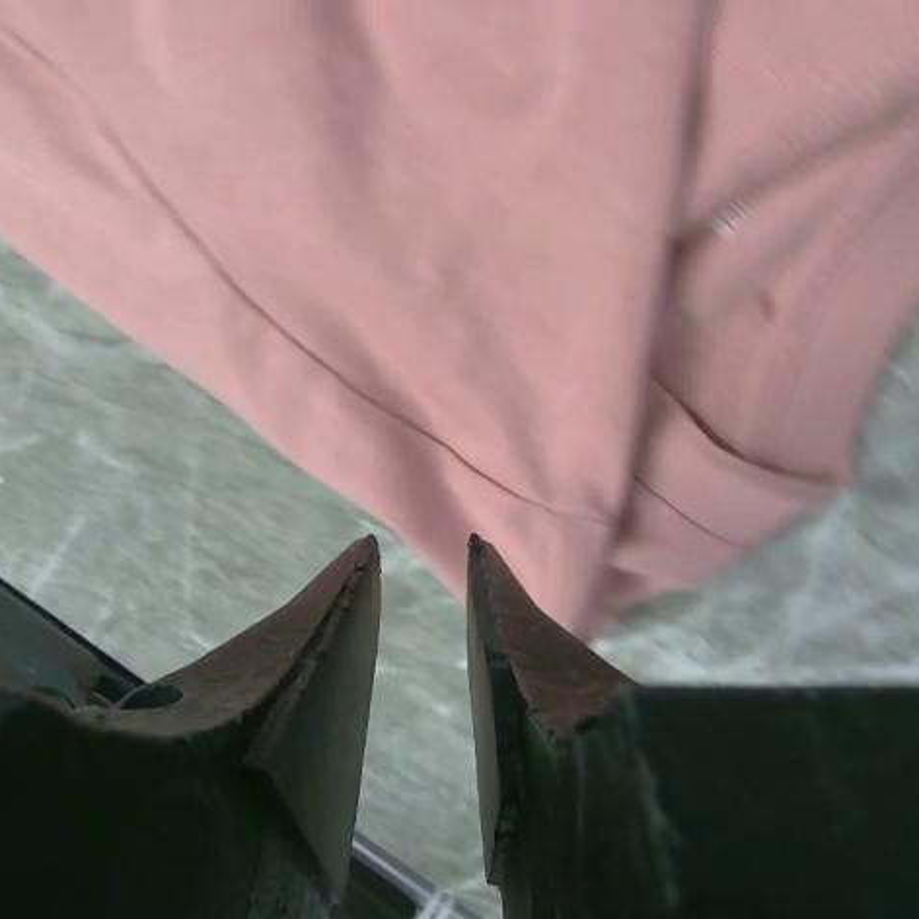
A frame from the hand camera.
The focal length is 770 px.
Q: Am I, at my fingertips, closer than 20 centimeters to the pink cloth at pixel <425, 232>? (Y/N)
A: Y
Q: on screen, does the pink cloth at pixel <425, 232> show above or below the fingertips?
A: above
